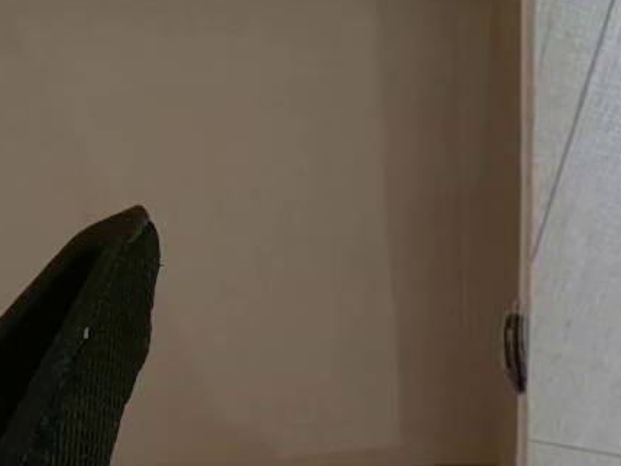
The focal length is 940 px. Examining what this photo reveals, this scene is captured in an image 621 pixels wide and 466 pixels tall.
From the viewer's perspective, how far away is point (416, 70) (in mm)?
365

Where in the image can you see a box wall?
[517,109]

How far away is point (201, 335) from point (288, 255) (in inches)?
2.27

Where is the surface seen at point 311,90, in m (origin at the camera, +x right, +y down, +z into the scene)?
(0.001, -0.056, 0.376)

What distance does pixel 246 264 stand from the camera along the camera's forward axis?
0.415 meters

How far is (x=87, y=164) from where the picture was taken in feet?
1.332

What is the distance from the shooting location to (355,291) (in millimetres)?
414

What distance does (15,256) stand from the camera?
17.03 inches

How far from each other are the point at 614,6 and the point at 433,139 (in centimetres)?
8.7

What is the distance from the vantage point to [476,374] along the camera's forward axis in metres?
0.421

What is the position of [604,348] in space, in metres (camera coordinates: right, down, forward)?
(0.132, 0.052, 0.407)

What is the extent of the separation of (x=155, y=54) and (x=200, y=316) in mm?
118

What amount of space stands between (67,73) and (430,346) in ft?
0.626

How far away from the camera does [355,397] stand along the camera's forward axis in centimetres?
43.6

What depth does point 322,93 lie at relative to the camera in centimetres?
37.5
